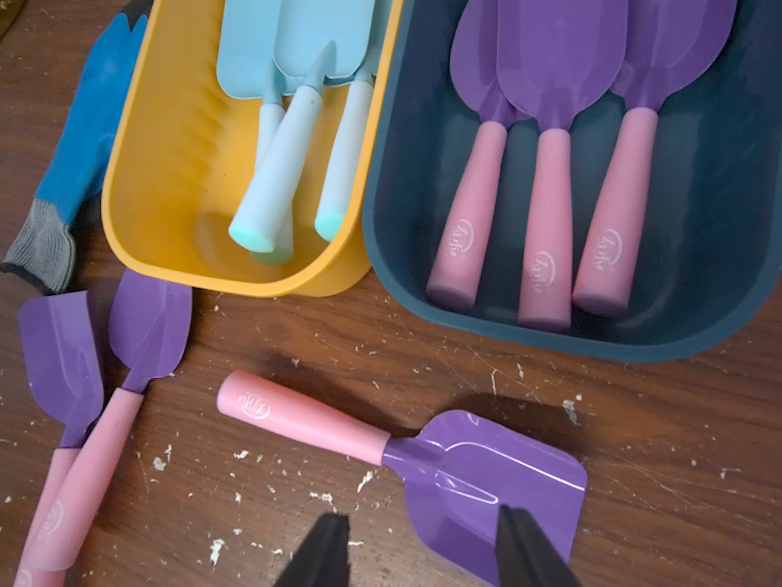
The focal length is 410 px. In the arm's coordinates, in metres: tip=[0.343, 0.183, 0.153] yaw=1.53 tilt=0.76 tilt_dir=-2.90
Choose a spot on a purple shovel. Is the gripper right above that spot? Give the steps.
Purple shovel: pixel (495, 480)
Spot straight below the gripper: (472, 474)
Gap right in the picture ≈ 0.012 m
Gap up in the picture ≈ -0.002 m
Picture right, in the arm's axes = (cos(yaw), sin(yaw)) = (cos(1.53), sin(1.53)) = (0.041, 0.999)
Picture up, in the arm's axes = (-sin(yaw), cos(yaw)) = (-0.999, 0.041)
Move = gap right × picture right + gap up × picture up = 0.012 × (0.041, 0.999) + (-0.002) × (-0.999, 0.041) = (0.002, 0.012) m
Target = tip + move = (0.343, 0.183) + (0.002, 0.012) = (0.345, 0.195) m
Distance to move = √(0.002² + 0.012²) = 0.012 m
Lined up (within 0.02 m)? 0.012 < 0.02, so yes
